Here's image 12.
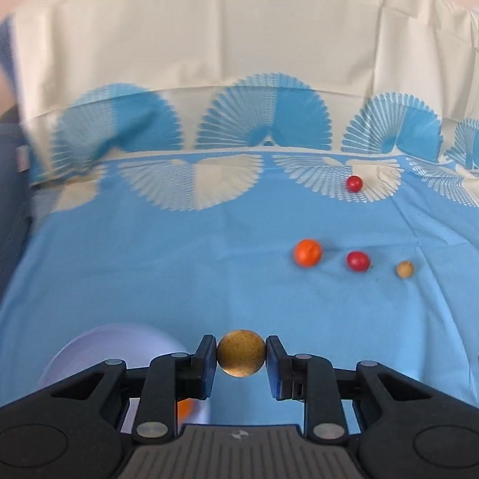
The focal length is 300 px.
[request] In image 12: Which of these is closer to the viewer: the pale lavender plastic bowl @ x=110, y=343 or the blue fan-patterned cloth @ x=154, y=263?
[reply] pale lavender plastic bowl
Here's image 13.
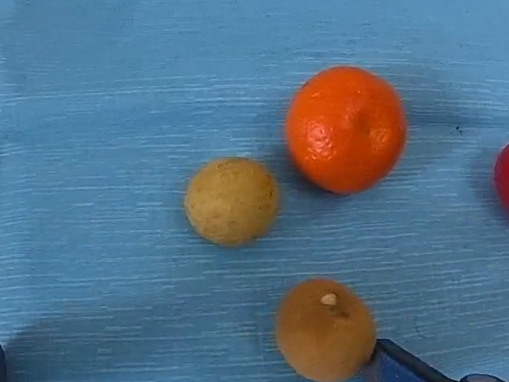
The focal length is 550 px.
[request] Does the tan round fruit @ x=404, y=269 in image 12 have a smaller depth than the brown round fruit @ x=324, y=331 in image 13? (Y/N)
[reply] N.
